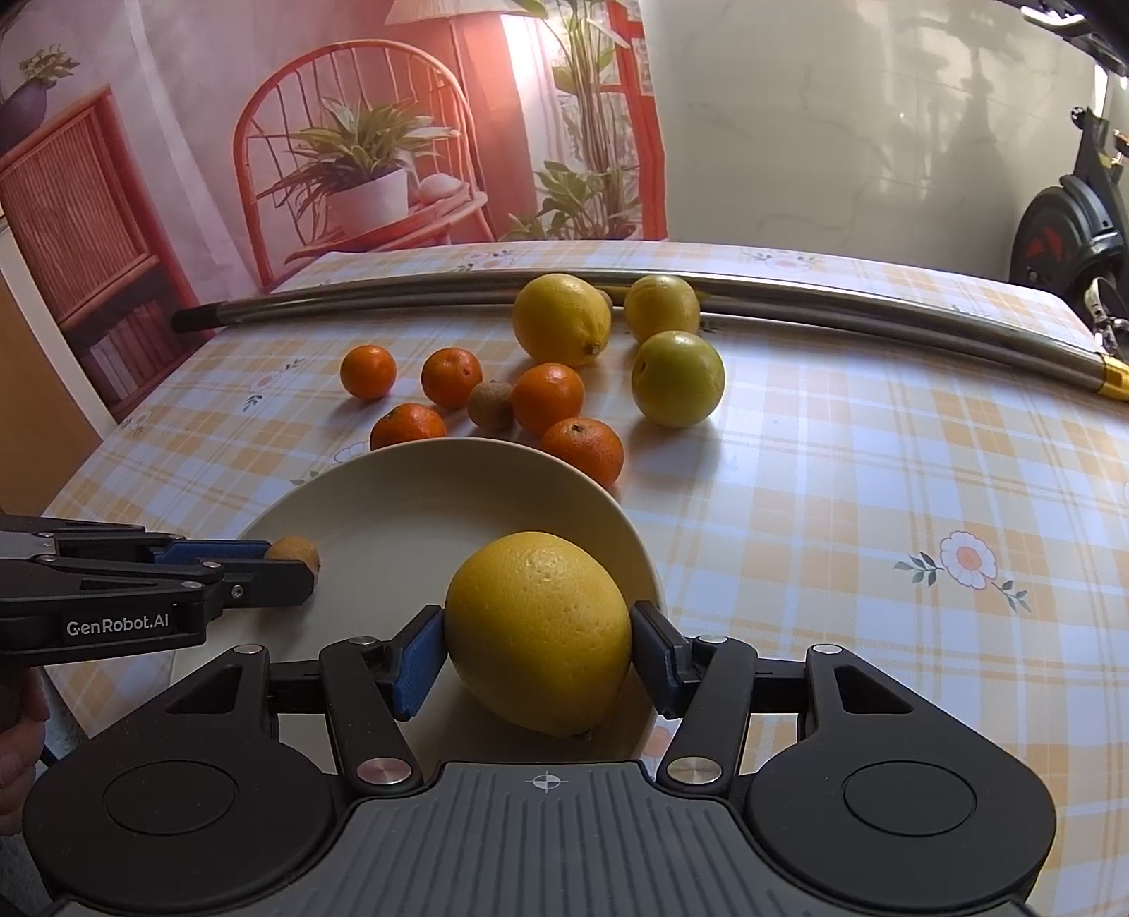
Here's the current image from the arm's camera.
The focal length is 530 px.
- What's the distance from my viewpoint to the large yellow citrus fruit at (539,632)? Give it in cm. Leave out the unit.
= 11.7
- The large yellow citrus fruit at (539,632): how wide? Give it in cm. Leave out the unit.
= 4.9
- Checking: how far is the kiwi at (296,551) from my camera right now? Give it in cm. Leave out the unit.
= 20.8
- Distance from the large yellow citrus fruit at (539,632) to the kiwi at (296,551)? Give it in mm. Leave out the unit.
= 139
